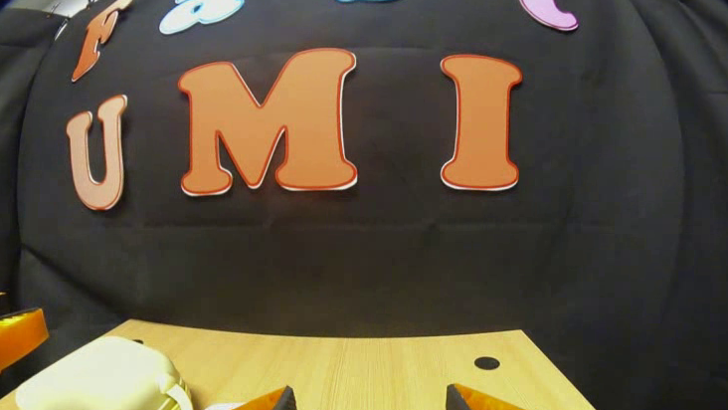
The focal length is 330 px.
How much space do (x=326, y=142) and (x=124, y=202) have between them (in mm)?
491

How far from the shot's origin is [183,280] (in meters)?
0.625

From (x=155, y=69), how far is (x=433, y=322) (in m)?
0.894

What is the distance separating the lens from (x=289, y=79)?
546mm

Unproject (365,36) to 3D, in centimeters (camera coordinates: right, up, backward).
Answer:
(0.3, 37.0, -53.6)

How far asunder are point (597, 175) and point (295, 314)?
754mm

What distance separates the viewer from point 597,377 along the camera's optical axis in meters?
0.531

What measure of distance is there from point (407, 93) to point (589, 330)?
73.0 centimetres

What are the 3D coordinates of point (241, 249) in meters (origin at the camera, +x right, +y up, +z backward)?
(-0.250, -0.096, -0.612)

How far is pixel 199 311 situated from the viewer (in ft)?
2.114

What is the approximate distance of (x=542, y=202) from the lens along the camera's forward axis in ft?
1.923

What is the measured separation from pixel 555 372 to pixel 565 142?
1.718 ft

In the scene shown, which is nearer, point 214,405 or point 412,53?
point 214,405

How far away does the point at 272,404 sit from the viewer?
111 millimetres

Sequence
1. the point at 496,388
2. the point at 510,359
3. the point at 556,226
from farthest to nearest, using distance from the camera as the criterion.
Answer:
the point at 556,226 > the point at 510,359 > the point at 496,388

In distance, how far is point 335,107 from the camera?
21.88 inches

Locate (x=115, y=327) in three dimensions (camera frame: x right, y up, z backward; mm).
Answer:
(-678, -343, -611)

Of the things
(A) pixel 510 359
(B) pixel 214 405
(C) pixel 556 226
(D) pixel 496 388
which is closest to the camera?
(B) pixel 214 405

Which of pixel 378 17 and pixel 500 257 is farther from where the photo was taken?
pixel 500 257

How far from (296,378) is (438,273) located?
36.2cm

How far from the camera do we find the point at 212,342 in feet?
2.011

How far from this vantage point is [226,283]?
2.063ft
